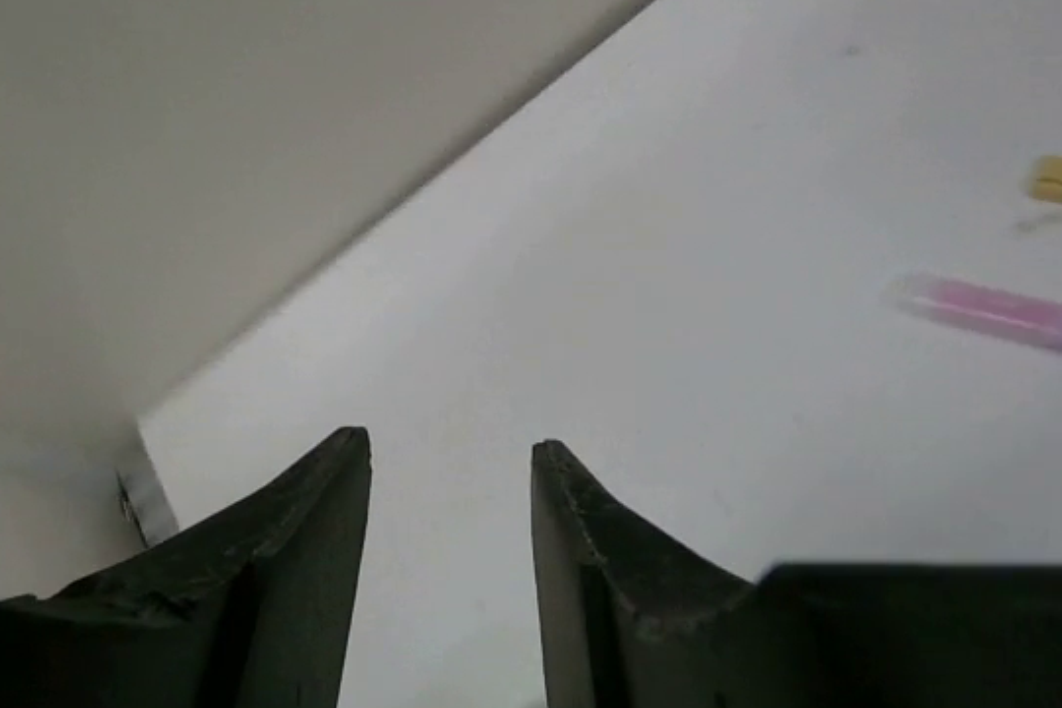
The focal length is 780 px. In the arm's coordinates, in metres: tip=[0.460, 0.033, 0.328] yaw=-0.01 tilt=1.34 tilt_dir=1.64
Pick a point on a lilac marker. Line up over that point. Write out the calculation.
Lilac marker: at (1053, 325)
Where the gripper would land: (655, 634)
Gap right in the image ≈ 0.225 m
Gap up in the image ≈ 0.148 m
Image right, in the arm's axes = (cos(yaw), sin(yaw)) = (cos(-0.01), sin(-0.01)) = (1.000, -0.010)
Image up, in the arm's axes = (-sin(yaw), cos(yaw)) = (0.010, 1.000)
Move = gap right · image right + gap up · image up = 0.225 · (1.000, -0.010) + 0.148 · (0.010, 1.000) = (0.226, 0.146) m
Goal = tip + move = (0.460, 0.033) + (0.226, 0.146) = (0.686, 0.179) m
Distance to move = √(0.226² + 0.146²) = 0.269 m
Lined up before moving (within 0.02 m)? 0.269 ≥ 0.02, so no
